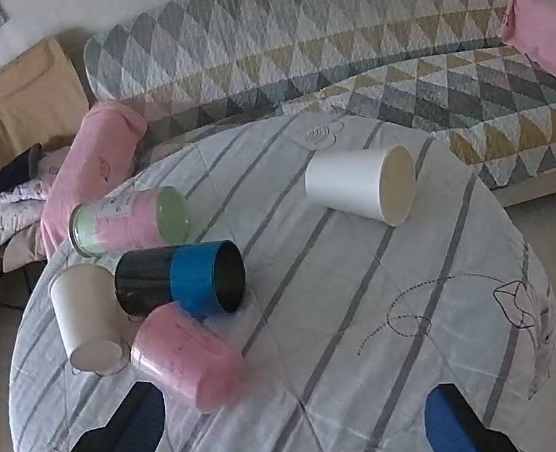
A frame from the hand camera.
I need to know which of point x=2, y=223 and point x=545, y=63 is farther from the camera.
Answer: Point x=2, y=223
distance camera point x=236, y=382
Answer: 30.8cm
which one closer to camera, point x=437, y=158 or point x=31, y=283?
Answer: Point x=437, y=158
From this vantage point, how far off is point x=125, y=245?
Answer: 44.2cm
